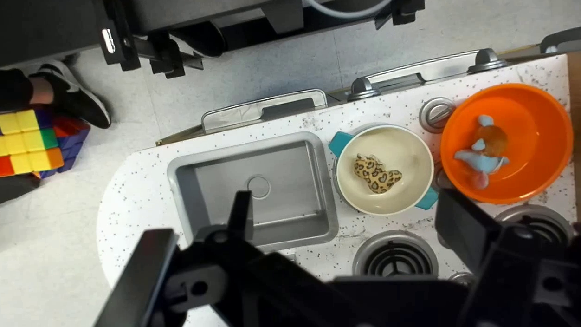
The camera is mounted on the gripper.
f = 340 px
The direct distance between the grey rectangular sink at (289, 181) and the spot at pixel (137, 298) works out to 547 mm.
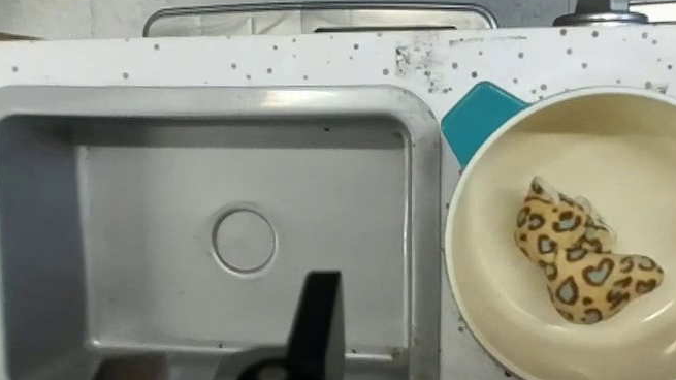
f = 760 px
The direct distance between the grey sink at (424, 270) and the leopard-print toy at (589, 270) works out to 93 mm.
